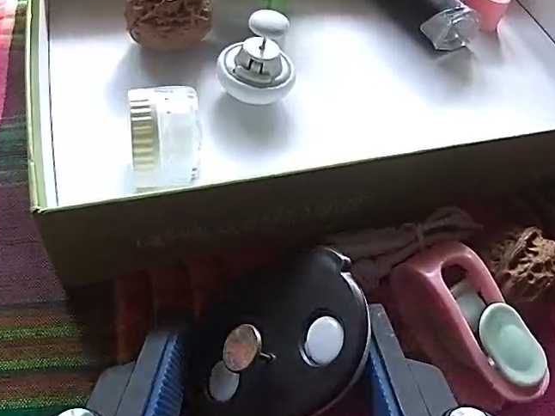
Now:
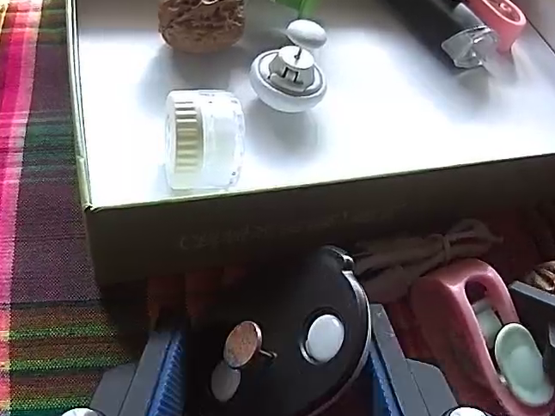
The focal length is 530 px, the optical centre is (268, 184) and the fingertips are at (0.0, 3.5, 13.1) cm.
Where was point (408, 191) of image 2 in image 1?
[381, 177]
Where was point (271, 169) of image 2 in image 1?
[238, 162]
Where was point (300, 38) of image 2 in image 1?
[261, 28]
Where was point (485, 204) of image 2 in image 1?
[466, 189]
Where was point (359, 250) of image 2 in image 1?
[329, 241]
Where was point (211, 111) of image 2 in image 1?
[167, 107]
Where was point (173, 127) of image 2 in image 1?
[130, 126]
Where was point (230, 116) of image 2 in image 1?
[187, 111]
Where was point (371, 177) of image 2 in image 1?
[341, 165]
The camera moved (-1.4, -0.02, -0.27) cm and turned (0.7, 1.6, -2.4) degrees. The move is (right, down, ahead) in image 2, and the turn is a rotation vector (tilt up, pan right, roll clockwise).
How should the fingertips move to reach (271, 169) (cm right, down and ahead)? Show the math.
Match in image 1: (238, 162)
Lens distortion: small
Without the rotation = (238, 162) rotated by (-0.7, -1.6, 2.4) degrees = (224, 167)
Shift in x = 224 - 271 = -47 px
Pixels from centre = 224 - 268 = -44 px
Depth = (focal length * move right - pixels from centre * move ahead) / shift = (530 * (-1.4) - (-44) * (-0.27)) / (-47) = (-742 - 11.88) / (-47) = -753.88 / (-47) = 16.0 cm
Right of the camera = (x - centre x) * depth / focal length = (271 - 268) * 16.0 / 530 = 0.1 cm
Down from the camera = (y - centre y) * depth / focal length = (169 - 184) * 16.0 / 530 = -0.5 cm
From the fingertips = (right, down, depth) - fingertips = (0.1, -0.5, 16.0) - (0.0, 3.5, 13.1) = (0.1, -4.0, 2.9) cm
Between the fingers? no
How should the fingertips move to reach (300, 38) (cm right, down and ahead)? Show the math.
Match in image 1: (261, 28)
Lens distortion: small
Without the rotation = (261, 28) rotated by (-0.7, -1.6, 2.4) degrees = (253, 34)
Shift in x = 253 - 300 = -47 px
Pixels from centre = 253 - 268 = -15 px
Depth = (focal length * move right - pixels from centre * move ahead) / shift = (530 * (-1.4) - (-15) * (-0.27)) / (-47) = (-742 - 4.05) / (-47) = -746.05 / (-47) = 15.9 cm
Right of the camera = (x - centre x) * depth / focal length = (300 - 268) * 15.9 / 530 = 1.0 cm
Down from the camera = (y - centre y) * depth / focal length = (38 - 184) * 15.9 / 530 = -4.4 cm
From the fingertips = (right, down, depth) - fingertips = (1.0, -4.4, 15.9) - (0.0, 3.5, 13.1) = (1.0, -7.9, 2.8) cm
Between the fingers? no
